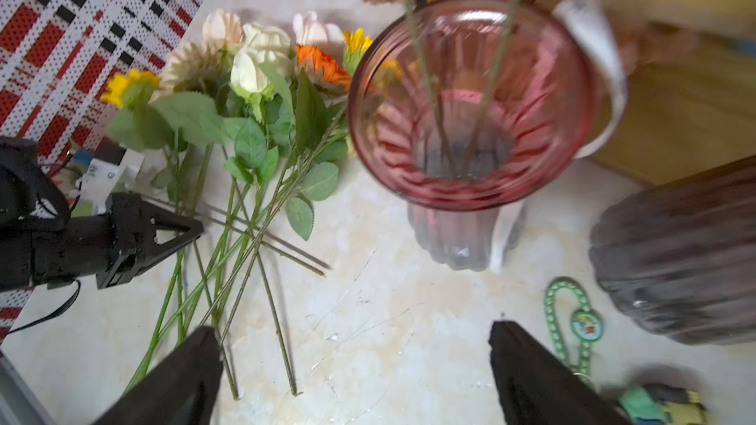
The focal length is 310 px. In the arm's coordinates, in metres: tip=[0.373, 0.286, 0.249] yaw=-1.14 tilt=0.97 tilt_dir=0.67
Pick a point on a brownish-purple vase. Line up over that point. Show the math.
Brownish-purple vase: at (697, 263)
Where the gripper would land: (435, 342)
Offset right in the picture: about 0.152 m
Offset up in the picture: about 0.037 m
Picture right, in the arm's axes = (cos(yaw), sin(yaw)) = (cos(-1.14), sin(-1.14)) = (0.418, -0.909)
Picture up, in the arm's axes = (-sin(yaw), cos(yaw)) = (0.909, 0.418)
Move = offset right * picture right + offset up * picture up = 0.152 * (0.418, -0.909) + 0.037 * (0.909, 0.418) = (0.097, -0.123) m
Target = tip + move = (0.373, 0.286) + (0.097, -0.123) = (0.470, 0.163) m
Length of the move = sqrt(0.097^2 + (-0.123)^2) = 0.157 m
Lined up before the move (within 0.02 m)? 0.157 >= 0.02, so no
